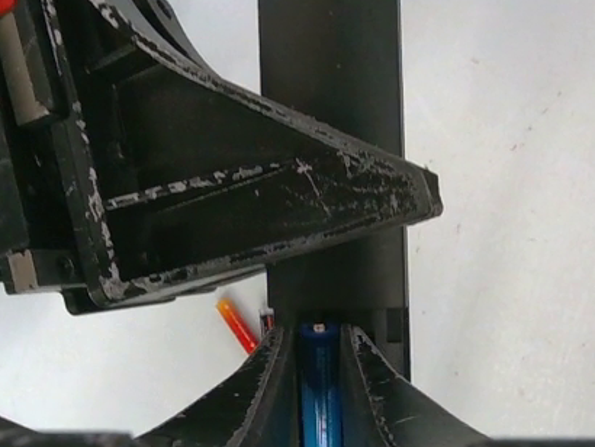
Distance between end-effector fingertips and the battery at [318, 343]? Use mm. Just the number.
7

